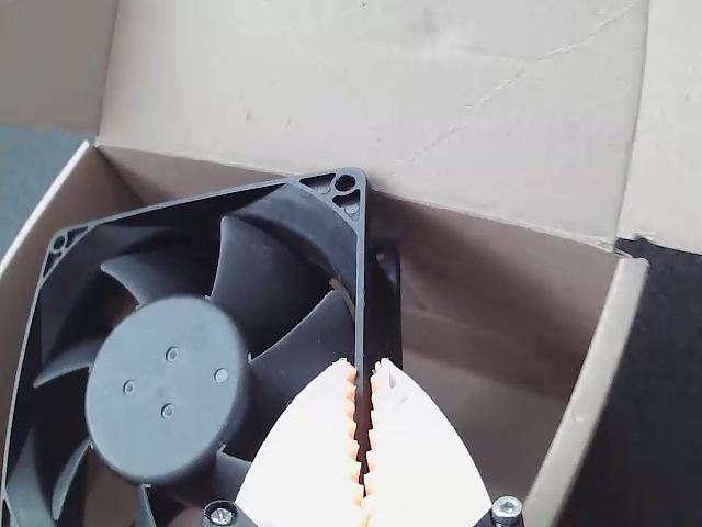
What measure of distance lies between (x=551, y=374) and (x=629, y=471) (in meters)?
0.045

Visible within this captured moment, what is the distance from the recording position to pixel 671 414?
17.0 cm

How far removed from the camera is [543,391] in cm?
19.4

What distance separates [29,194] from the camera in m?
0.353

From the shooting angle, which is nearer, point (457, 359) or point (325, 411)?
point (325, 411)

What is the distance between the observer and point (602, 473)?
0.560 feet

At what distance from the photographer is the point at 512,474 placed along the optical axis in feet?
0.606

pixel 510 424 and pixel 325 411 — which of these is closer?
pixel 325 411

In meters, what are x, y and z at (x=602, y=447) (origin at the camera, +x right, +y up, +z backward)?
(0.079, -0.056, -0.175)

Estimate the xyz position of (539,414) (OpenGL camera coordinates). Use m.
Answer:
(0.060, -0.046, -0.191)

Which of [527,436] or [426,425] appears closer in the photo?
[426,425]

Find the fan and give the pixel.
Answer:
[174,373]

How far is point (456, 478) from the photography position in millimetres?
107

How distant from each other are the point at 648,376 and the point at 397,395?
101 mm

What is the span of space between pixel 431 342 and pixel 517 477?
58 millimetres

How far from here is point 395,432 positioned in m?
0.120

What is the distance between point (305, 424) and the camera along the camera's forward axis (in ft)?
0.401
